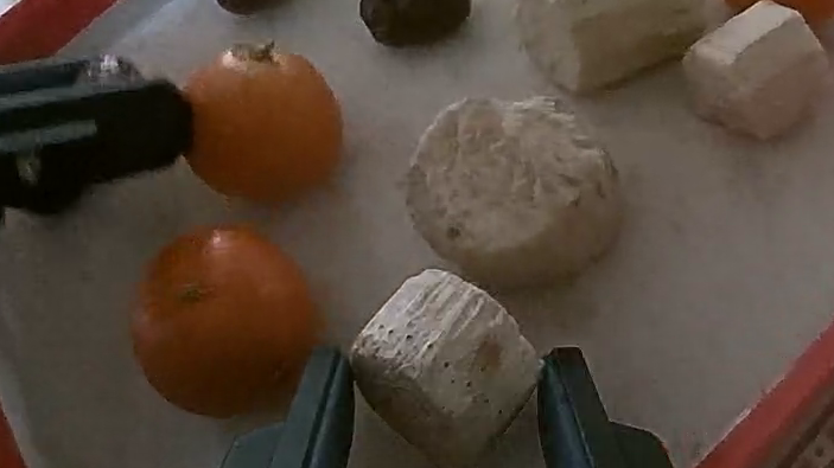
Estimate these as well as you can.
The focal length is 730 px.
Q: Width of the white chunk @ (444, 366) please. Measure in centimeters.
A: Close to 2.7 centimeters.
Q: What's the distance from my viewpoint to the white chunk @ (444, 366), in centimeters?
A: Estimated at 10.5 centimeters.
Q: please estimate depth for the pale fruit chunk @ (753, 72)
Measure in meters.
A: About 0.130 meters from the camera.
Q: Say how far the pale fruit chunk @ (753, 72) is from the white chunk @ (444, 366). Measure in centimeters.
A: It comes to 8.1 centimeters.
